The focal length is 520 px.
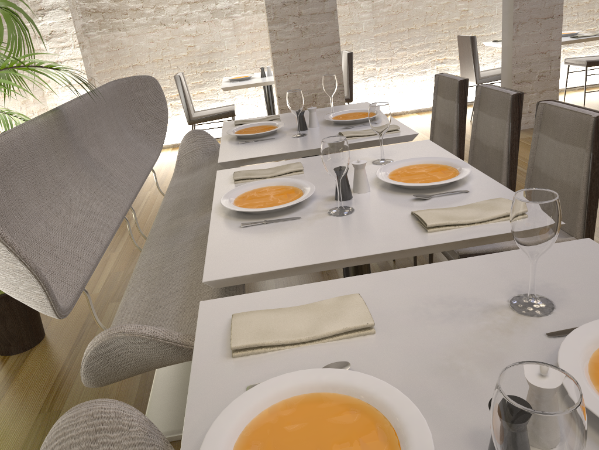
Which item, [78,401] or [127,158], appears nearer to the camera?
[78,401]

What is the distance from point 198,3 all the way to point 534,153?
4712 millimetres

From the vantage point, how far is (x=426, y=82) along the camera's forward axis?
641cm

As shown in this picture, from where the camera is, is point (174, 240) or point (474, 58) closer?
point (174, 240)

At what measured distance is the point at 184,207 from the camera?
108 inches

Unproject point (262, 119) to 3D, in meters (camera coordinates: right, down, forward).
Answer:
(-0.22, -0.50, 3.11)

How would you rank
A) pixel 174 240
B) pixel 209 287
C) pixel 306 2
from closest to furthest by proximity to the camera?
pixel 209 287 < pixel 174 240 < pixel 306 2

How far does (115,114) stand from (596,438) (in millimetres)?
2897

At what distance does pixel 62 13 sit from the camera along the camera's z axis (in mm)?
4354

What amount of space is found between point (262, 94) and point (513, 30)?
9.30ft

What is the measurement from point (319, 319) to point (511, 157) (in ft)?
5.47

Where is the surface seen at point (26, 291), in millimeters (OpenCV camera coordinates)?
(-663, 214, 1260)

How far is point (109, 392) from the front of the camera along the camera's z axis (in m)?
2.11

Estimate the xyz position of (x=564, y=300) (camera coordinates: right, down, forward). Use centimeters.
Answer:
(52, 19, 101)

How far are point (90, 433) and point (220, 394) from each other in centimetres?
30

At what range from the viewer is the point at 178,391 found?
2.03m

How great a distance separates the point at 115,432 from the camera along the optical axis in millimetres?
981

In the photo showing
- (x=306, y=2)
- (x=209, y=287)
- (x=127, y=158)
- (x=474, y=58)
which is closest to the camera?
(x=209, y=287)

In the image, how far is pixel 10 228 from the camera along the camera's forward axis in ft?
5.19

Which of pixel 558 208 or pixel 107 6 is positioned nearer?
pixel 558 208

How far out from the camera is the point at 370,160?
2.08 metres

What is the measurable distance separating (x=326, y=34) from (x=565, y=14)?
11.6ft

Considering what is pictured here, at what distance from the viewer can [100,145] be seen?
2624 mm
